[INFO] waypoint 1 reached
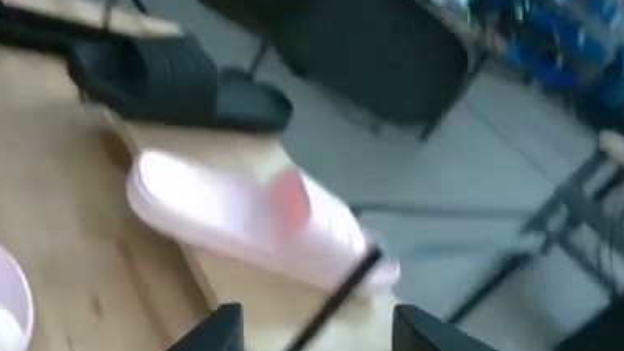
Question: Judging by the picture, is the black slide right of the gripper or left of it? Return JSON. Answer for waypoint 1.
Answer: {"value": "left"}

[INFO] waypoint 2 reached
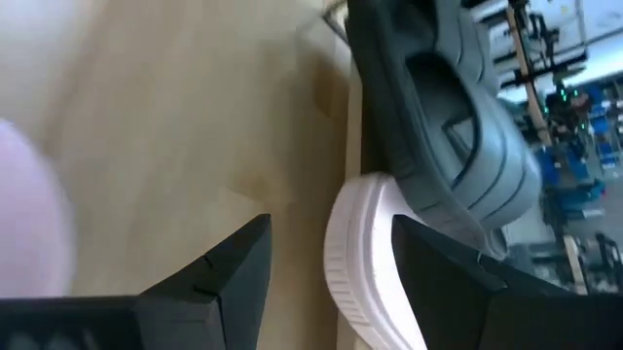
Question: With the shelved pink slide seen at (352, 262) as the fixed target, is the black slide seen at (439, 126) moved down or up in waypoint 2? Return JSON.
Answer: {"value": "down"}

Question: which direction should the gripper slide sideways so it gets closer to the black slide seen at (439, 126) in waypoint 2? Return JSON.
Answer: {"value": "right"}

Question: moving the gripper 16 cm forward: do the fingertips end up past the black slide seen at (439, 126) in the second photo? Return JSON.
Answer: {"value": true}

